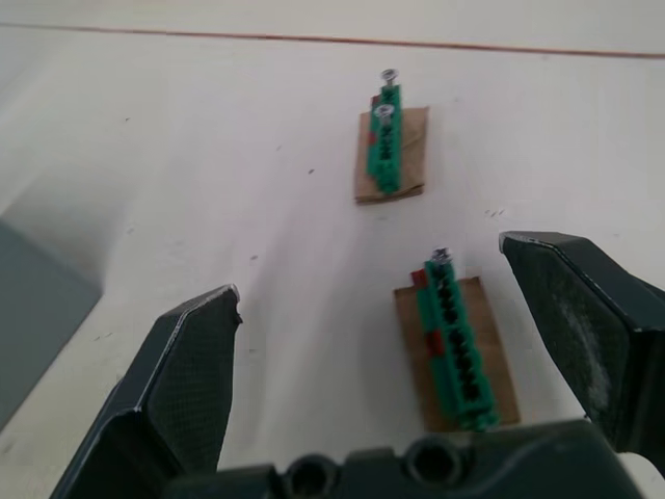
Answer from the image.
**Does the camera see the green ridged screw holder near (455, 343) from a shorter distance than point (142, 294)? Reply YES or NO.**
YES

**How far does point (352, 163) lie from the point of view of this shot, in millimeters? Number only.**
149

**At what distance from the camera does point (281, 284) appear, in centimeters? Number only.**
12.9

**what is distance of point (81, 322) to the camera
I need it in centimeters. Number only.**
13.5

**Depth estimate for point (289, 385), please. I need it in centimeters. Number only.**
11.1

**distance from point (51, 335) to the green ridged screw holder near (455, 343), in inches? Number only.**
4.8

